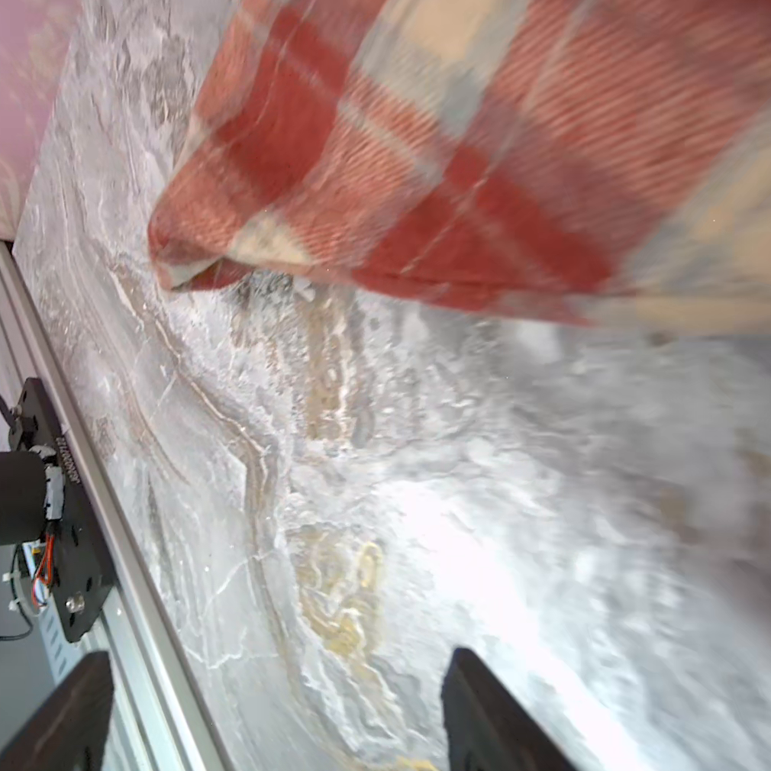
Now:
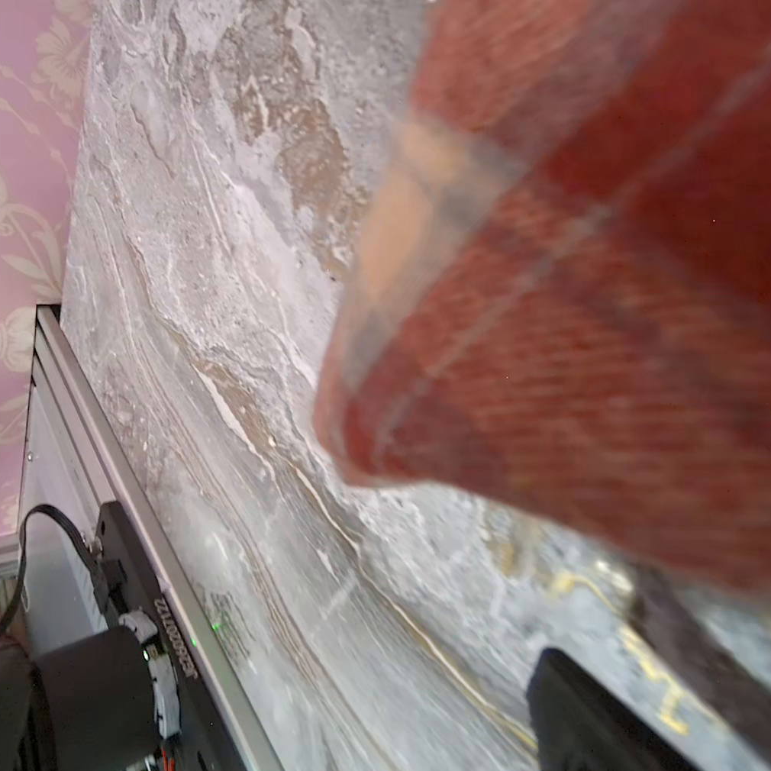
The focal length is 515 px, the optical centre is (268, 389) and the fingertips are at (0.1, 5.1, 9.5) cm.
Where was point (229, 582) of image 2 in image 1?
[108, 406]
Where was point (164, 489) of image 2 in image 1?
[75, 357]
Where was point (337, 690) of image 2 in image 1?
[159, 446]
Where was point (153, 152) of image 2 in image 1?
[100, 126]
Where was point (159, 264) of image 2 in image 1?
[94, 201]
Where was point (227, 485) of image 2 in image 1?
[116, 341]
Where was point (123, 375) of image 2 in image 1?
[57, 282]
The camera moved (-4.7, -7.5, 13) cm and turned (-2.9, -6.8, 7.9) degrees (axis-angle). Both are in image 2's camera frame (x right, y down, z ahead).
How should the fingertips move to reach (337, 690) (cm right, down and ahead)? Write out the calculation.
In image 1: (159, 446)
Lens distortion: small
Without the rotation = (159, 446) rotated by (2.9, 6.8, -7.9) degrees = (229, 429)
Shift in y = 429 − 690 = -261 px
Pixels from centre = 429 − 389 = 40 px
Depth = (focal length × move down − pixels from centre × move ahead) ÷ shift = (515 × (-7.5) − 40 × 13) ÷ (-261) = (-3862.5 − 520) ÷ (-261) = -4382.5 ÷ (-261) = 16.8 cm
Right of the camera ≈ 2.2 cm
Down from the camera ≈ 9.2 cm
From the fingertips = (right, down, depth) − fingertips = (2.2, 9.2, 16.8) − (0.1, 5.1, 9.5) = (2.1, 4.1, 7.3) cm
Between the fingers? no
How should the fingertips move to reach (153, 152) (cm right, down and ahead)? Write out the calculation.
In image 1: (100, 126)
Lens distortion: small, but non-square pixels can throw off triangulation
Estimated depth ≈ 26.0 cm
Right of the camera ≈ -5.9 cm
Down from the camera ≈ -11.1 cm
From the fingertips = (right, down, depth) − fingertips = (-5.9, -11.1, 26.0) − (0.1, 5.1, 9.5) = (-6.0, -16.2, 16.5) cm
Between the fingers? no
